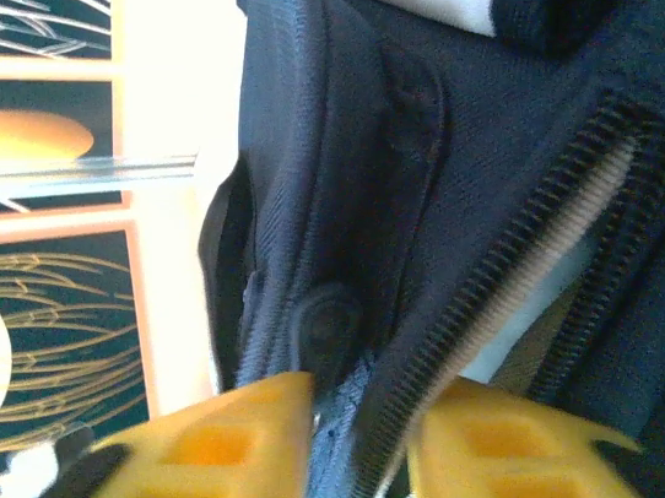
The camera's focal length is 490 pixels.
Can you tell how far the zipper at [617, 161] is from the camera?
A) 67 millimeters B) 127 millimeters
A)
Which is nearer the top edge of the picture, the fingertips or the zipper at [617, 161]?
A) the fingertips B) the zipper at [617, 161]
B)
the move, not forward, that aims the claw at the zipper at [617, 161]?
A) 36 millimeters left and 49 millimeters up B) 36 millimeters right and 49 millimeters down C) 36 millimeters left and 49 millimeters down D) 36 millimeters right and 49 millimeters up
D)
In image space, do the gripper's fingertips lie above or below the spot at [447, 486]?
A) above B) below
A)
